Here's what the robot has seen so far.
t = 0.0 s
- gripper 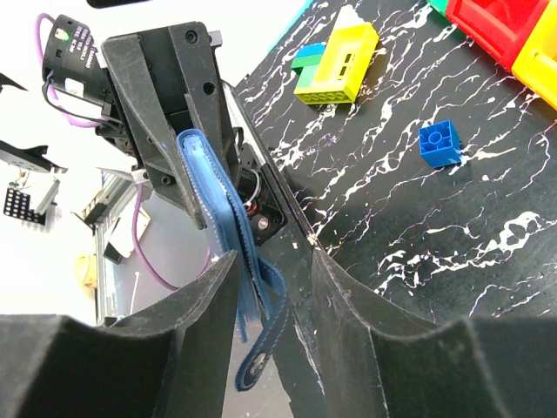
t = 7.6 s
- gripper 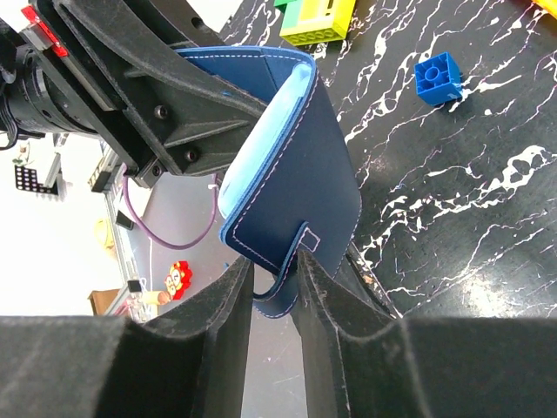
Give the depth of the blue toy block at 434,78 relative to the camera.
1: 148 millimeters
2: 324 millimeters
2
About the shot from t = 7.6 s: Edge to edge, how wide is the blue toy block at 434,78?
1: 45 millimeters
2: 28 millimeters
1
